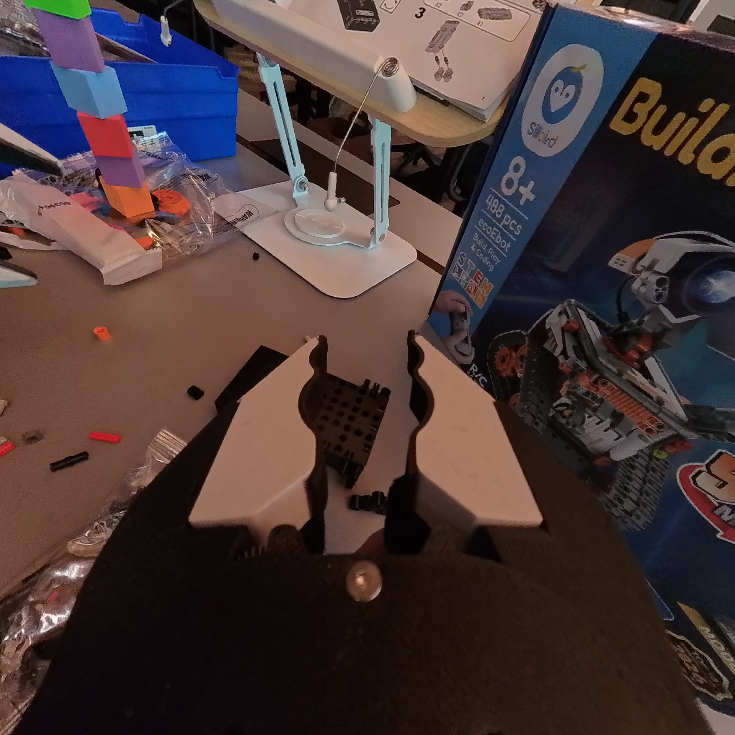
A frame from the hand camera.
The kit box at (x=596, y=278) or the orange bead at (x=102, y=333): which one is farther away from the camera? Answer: orange bead
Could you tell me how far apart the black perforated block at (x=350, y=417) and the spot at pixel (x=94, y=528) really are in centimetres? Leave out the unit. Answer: 14.4
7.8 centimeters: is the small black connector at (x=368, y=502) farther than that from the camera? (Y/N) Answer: Y
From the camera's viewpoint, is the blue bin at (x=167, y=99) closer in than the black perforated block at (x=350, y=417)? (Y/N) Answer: N
